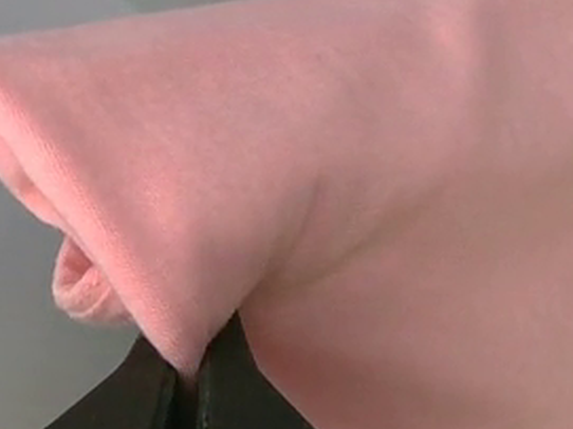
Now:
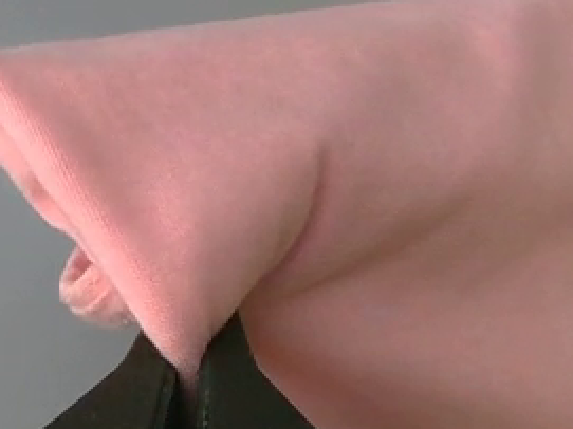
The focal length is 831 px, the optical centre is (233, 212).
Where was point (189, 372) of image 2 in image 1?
on the gripper
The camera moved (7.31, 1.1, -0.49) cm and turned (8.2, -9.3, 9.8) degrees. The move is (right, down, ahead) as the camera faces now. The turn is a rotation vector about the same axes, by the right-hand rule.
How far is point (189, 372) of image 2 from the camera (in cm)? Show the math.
Match in image 1: it moves with the camera, so can't triangulate
Estimated depth: about 10.8 cm
